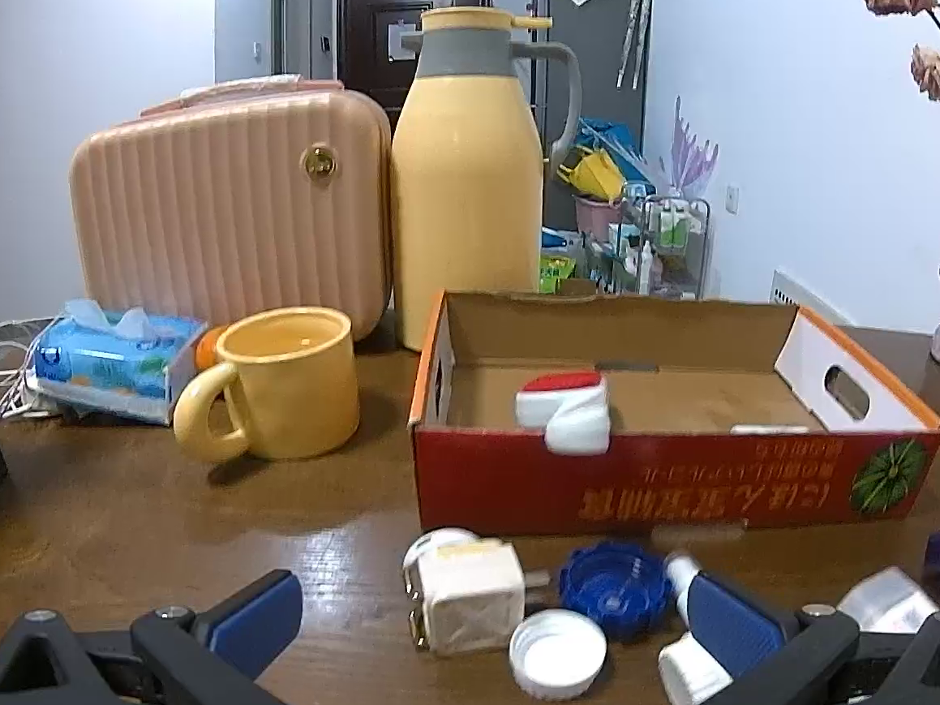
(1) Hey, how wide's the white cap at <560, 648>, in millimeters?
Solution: Just about 42 millimetres.
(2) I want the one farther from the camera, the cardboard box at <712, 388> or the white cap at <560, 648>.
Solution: The cardboard box is deeper.
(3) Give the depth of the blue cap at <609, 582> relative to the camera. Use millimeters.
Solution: The depth is 296 millimetres.
